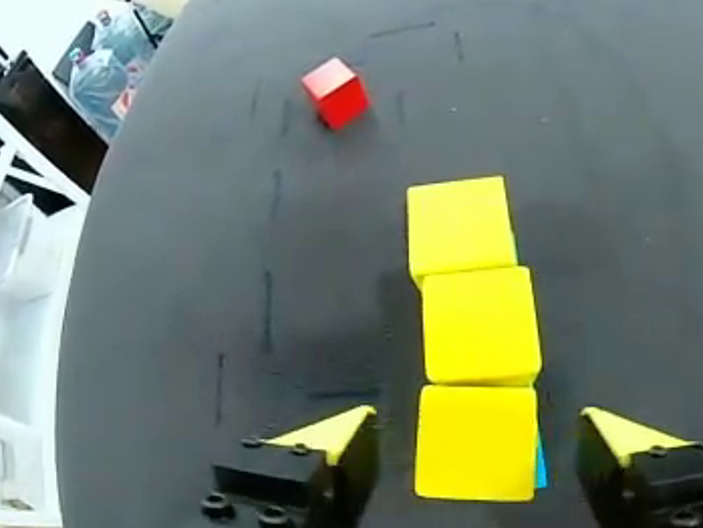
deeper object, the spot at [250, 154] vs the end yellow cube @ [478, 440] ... spot at [250, 154]
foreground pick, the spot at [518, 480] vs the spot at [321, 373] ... spot at [518, 480]
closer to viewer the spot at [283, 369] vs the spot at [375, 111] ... spot at [283, 369]
